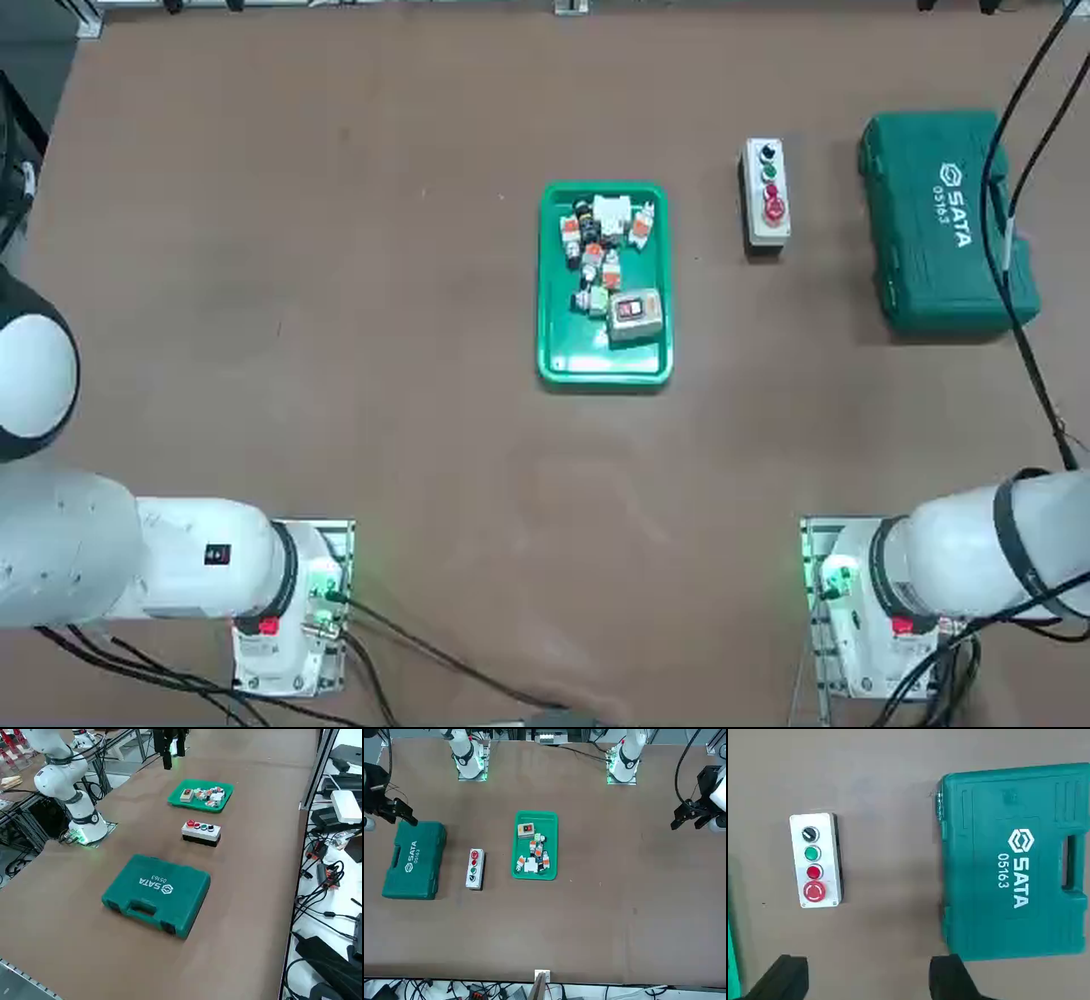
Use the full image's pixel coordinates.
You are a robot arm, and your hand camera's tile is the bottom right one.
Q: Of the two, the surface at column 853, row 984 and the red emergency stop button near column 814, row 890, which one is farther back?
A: the surface at column 853, row 984
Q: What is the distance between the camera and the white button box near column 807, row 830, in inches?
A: approx. 19.0in
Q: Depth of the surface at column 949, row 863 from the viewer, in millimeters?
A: approx. 517mm
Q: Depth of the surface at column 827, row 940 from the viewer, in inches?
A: approx. 23.5in
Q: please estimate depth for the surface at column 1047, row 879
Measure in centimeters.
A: approx. 52.2cm
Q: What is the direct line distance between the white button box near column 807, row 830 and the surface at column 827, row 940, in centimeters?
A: approx. 24.8cm
